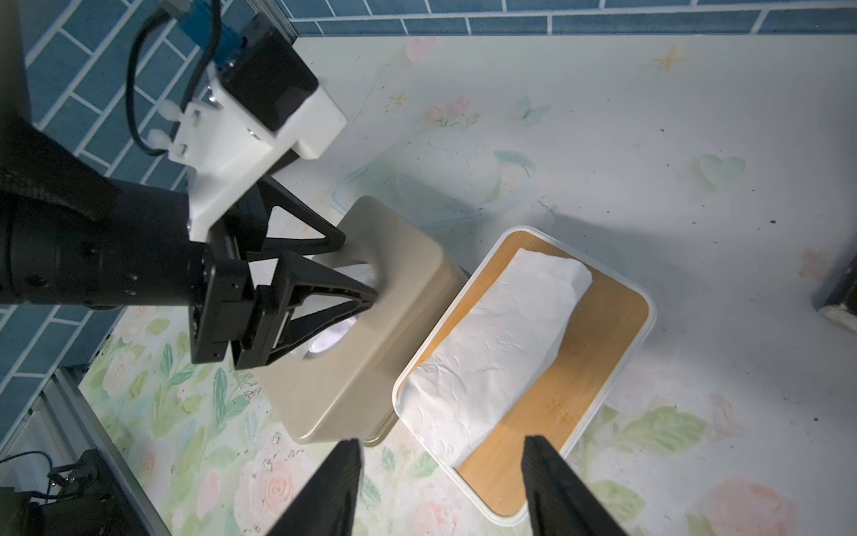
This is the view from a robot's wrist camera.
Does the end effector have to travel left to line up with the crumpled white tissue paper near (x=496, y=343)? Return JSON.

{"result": false}

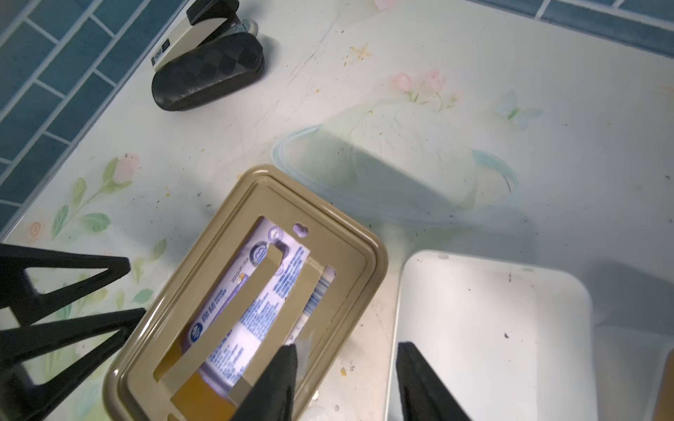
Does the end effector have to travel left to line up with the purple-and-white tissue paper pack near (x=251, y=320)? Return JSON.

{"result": true}

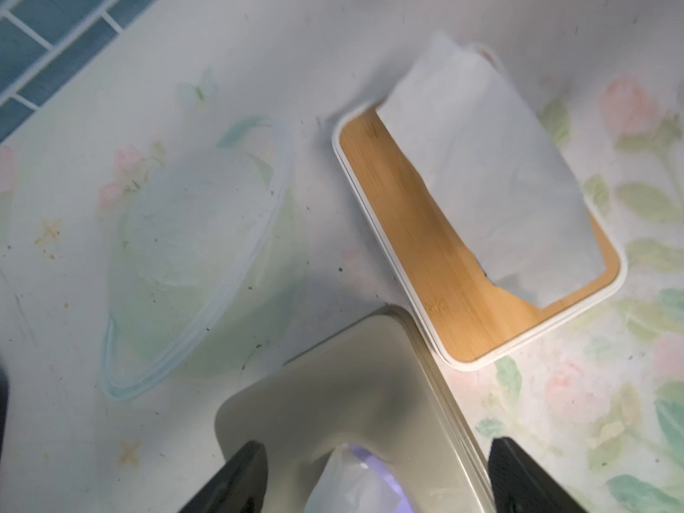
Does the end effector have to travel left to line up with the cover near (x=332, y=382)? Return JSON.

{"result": true}

